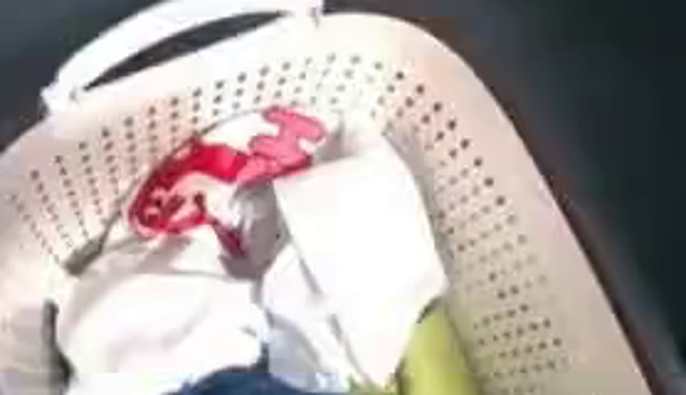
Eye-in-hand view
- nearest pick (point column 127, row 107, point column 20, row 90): point column 127, row 107
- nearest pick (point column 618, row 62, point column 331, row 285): point column 331, row 285
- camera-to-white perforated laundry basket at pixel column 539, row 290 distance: 456 millimetres
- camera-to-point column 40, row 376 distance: 457 millimetres
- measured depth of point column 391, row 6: 422 millimetres
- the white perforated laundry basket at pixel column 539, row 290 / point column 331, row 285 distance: 119 millimetres
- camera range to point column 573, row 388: 454 millimetres
